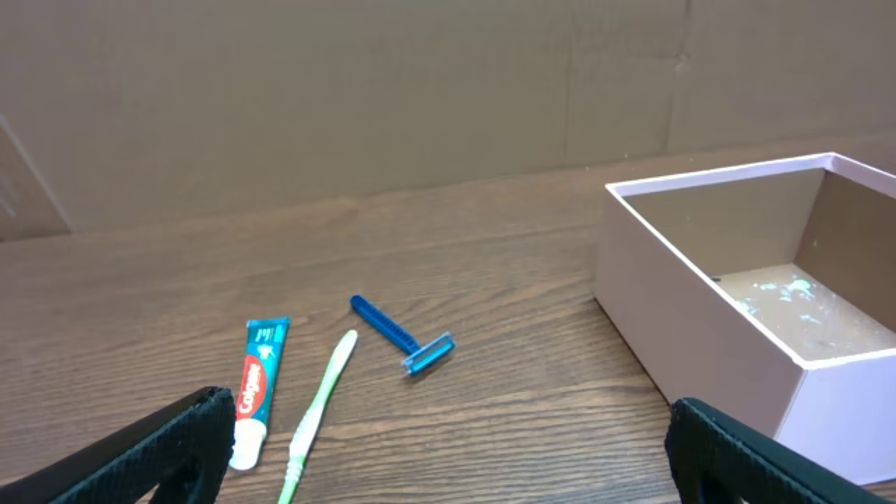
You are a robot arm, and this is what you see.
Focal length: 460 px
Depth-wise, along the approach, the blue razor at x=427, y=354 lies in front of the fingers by 0.191 m.
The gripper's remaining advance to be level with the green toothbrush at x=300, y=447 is 0.128 m.
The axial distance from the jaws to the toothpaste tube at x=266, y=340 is 0.219 m.
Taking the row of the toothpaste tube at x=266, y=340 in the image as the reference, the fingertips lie below it.
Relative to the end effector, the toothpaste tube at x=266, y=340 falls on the left.
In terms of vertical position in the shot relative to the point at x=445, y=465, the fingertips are further up.
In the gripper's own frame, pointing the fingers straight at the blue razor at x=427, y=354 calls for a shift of 0.015 m to the left and 0.137 m down.
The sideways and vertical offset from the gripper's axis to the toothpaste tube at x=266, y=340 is 0.143 m to the left and 0.146 m down.
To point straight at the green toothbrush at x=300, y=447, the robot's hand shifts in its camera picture down.
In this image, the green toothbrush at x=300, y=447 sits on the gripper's left.
